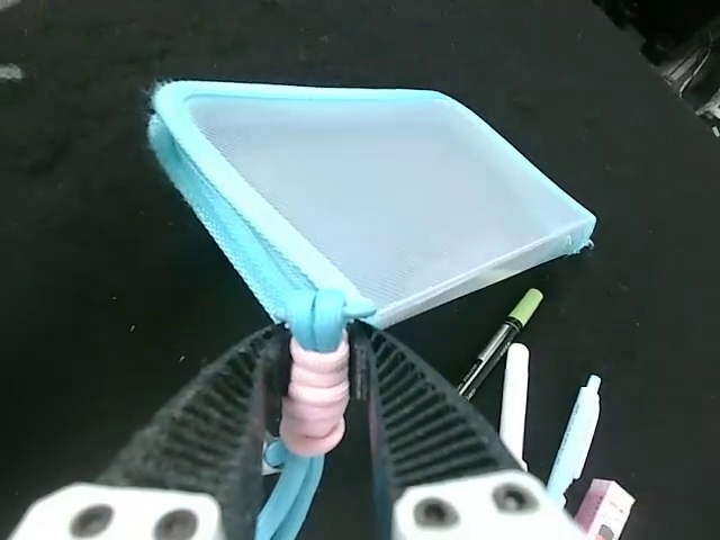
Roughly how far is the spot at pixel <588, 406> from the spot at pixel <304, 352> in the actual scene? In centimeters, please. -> 23.3 centimeters
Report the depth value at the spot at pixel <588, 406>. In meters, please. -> 0.294 meters
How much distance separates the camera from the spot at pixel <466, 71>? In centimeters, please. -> 35.5 centimeters
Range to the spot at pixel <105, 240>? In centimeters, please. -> 25.7 centimeters
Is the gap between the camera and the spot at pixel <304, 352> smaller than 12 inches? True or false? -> True
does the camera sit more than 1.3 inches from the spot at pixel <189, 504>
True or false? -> True
